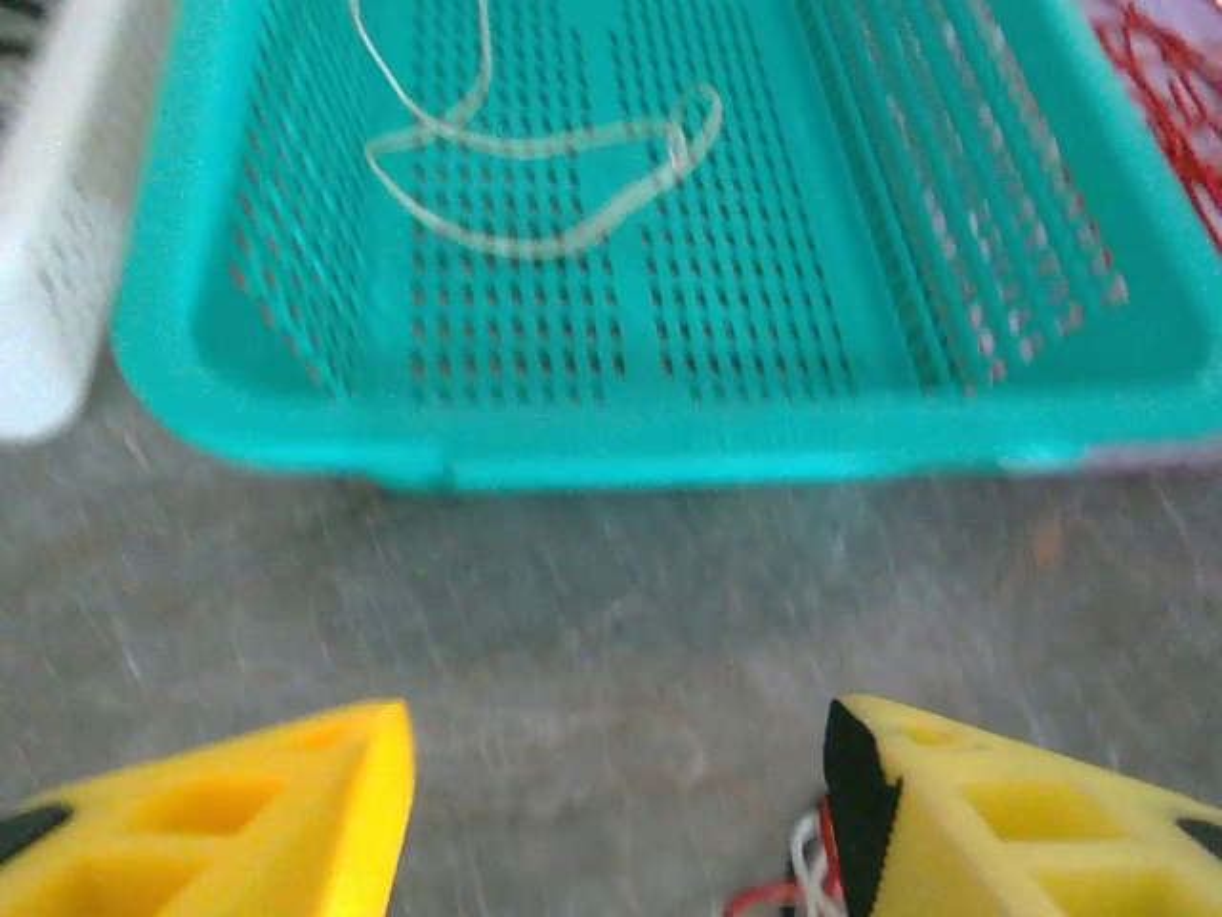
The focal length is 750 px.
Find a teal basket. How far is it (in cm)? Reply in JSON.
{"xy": [631, 459], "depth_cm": 14.6}
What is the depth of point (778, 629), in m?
0.245
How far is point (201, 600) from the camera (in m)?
0.221
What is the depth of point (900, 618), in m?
0.253
